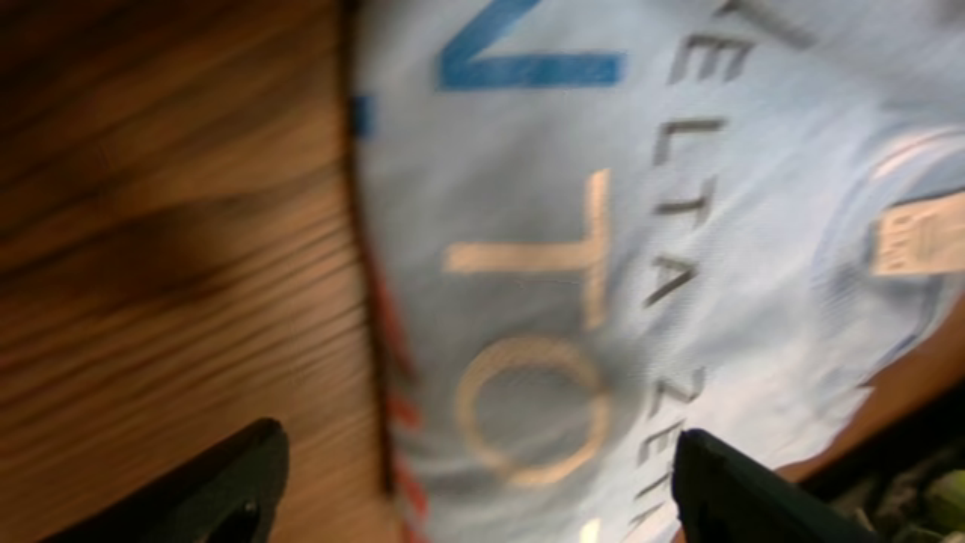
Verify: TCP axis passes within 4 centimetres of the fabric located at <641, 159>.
no
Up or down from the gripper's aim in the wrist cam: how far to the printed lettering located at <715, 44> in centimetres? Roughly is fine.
up: 7 centimetres
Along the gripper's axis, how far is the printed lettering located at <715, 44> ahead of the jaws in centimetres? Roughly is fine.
3 centimetres
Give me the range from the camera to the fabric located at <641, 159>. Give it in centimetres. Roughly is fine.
9 centimetres
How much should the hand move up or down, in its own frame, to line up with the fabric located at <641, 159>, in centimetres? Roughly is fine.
up: 5 centimetres
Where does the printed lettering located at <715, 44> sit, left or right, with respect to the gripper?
right
